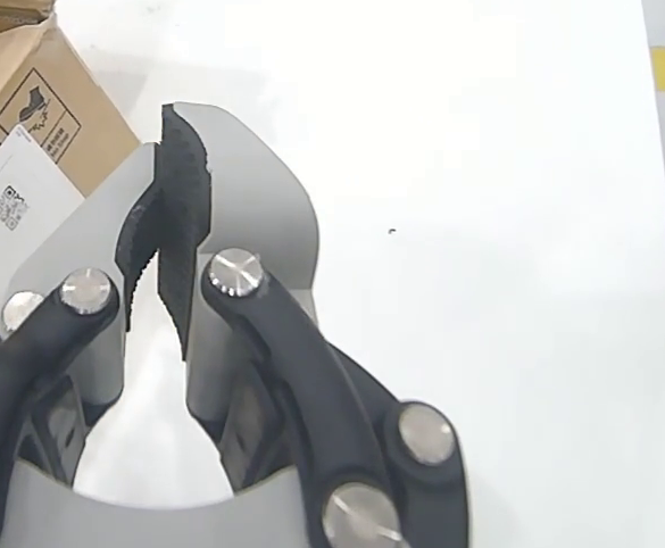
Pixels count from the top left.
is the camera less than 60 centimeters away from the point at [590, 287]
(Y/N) Y
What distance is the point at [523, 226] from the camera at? 32.6 centimeters, roughly.
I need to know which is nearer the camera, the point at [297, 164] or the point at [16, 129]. The point at [16, 129] is nearer.
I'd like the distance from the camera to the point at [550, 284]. Maybe 31.4 centimeters.
